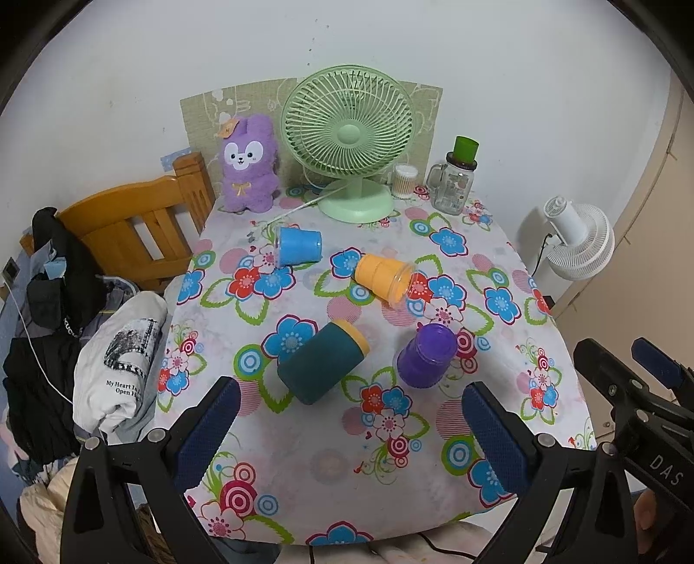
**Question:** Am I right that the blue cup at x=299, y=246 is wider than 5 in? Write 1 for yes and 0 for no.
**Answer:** 0

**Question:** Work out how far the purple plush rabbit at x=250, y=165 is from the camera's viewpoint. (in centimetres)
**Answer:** about 47.6 cm

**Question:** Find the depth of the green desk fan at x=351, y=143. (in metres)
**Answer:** about 0.360 m

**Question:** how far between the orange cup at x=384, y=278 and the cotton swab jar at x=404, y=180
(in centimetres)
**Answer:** about 32.1 cm

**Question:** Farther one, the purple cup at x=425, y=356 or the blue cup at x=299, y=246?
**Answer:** the blue cup

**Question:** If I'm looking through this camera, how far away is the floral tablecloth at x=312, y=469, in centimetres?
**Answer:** about 27.7 cm

